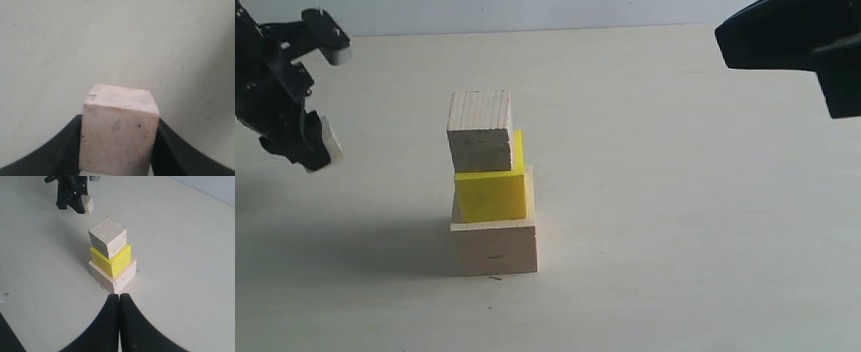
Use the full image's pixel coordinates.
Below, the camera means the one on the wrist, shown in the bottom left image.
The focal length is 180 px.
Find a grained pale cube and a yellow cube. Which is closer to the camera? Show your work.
Grained pale cube: pixel (107, 236), depth ~ 31.9 cm
Yellow cube: pixel (114, 262), depth ~ 35.4 cm
Compare the depths: 31.9 < 35.4
Closer: grained pale cube
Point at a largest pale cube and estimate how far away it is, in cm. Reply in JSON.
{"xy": [126, 277], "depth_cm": 44.2}
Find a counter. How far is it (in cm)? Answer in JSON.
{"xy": [176, 249], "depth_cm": 52.5}
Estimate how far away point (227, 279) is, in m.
0.47
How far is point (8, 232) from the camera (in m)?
0.60
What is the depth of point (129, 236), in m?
0.56
